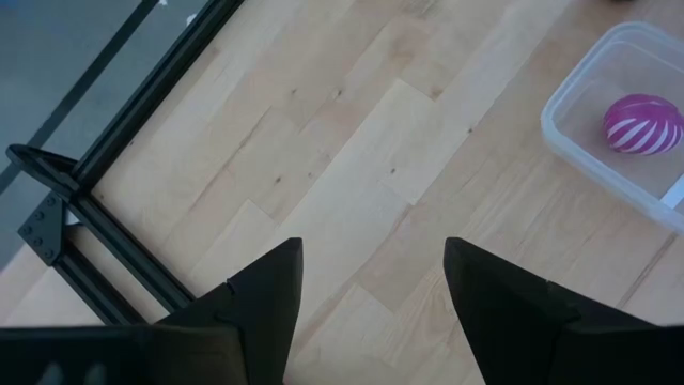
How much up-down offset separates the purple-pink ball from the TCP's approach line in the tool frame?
Up by 20 mm.

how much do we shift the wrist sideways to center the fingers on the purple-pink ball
Right by 223 mm.

